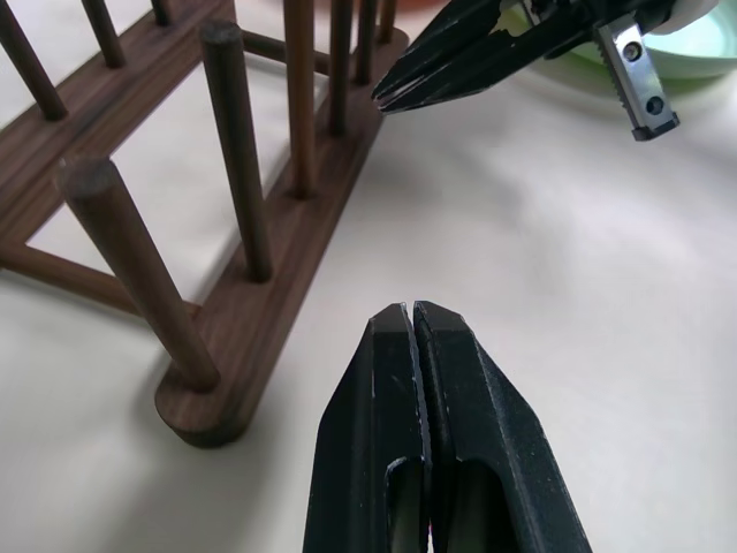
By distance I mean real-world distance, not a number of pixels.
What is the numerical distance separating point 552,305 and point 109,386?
168 mm

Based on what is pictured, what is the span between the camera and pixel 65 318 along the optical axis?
158 mm

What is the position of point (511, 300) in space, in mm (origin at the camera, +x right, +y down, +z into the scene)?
(59, 8, 187)

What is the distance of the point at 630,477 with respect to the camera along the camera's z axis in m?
0.153

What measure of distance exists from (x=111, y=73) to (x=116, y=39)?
1.6 cm

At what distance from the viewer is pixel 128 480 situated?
0.133m

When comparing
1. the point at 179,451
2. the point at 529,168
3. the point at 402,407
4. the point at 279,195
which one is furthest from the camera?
the point at 529,168

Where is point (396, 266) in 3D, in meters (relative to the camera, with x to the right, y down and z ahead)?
(0.012, -0.006, 0.190)

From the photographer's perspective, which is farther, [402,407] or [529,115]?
[529,115]

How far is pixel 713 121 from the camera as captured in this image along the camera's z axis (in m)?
0.278

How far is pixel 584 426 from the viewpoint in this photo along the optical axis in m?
0.161

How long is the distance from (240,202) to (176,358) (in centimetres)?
4.6

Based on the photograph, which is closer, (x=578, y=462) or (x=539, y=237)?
(x=578, y=462)

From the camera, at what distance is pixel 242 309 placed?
0.506 feet

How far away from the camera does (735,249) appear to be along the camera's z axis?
0.221 meters

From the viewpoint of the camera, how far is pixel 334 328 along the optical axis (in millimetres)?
171

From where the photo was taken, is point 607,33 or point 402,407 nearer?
point 402,407

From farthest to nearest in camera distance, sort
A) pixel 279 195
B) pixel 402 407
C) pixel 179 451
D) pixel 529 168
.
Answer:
pixel 529 168 → pixel 279 195 → pixel 179 451 → pixel 402 407

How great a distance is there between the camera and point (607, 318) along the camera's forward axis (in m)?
0.188

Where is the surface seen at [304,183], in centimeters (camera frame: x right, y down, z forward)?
(-2.5, -3.8, 17.8)

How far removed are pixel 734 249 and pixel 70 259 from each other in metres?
0.297

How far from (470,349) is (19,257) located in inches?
6.72

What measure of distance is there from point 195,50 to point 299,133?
141 mm
